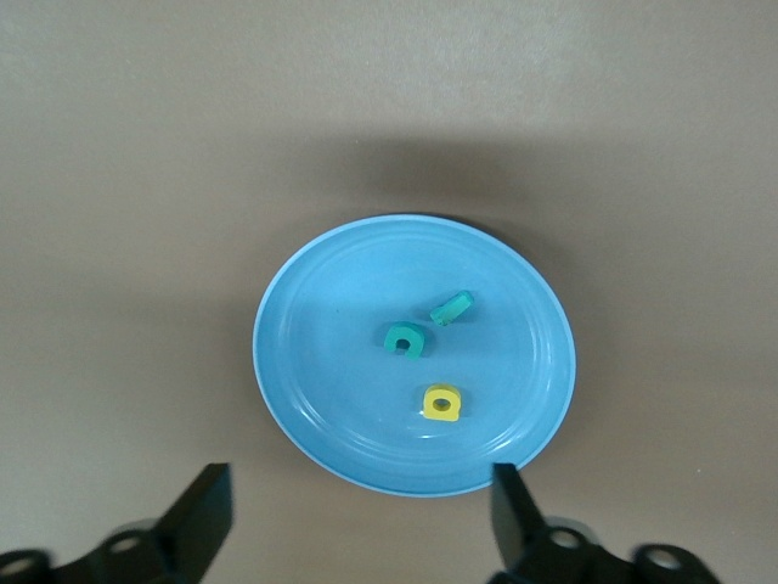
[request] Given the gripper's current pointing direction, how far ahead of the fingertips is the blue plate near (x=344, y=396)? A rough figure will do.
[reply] 16cm
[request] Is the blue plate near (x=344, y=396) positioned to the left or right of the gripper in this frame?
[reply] left
